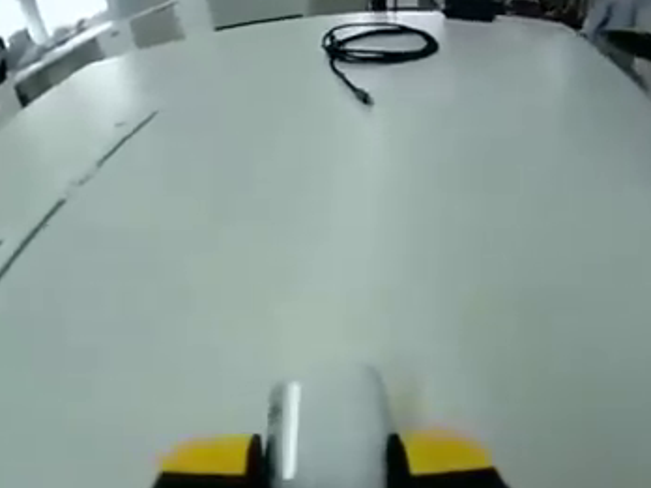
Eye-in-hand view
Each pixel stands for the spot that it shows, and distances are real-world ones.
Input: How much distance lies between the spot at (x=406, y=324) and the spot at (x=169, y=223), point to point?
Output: 0.168 metres
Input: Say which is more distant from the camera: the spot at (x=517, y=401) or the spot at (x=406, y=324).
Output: The spot at (x=406, y=324)
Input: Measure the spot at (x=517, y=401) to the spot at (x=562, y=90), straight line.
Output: 0.340 metres
